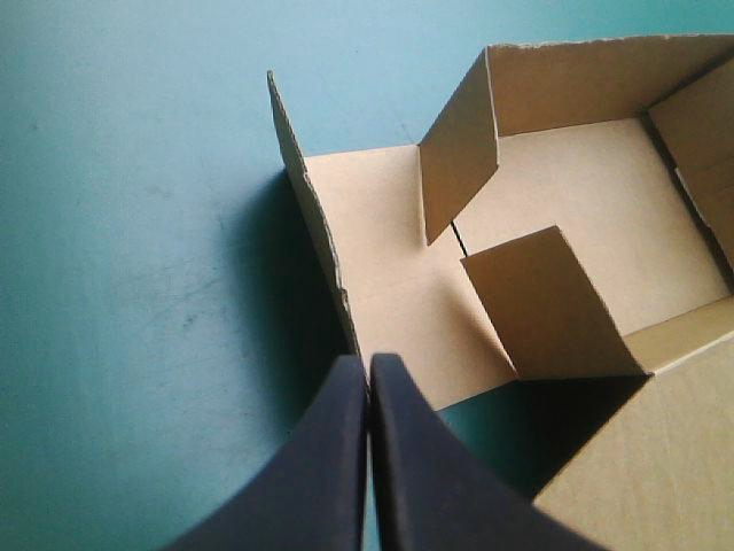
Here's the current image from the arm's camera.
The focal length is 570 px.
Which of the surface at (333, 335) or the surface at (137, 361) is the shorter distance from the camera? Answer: surface at (137, 361)
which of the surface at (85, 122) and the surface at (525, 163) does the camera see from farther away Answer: surface at (525, 163)
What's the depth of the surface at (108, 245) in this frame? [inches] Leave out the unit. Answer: 12.0
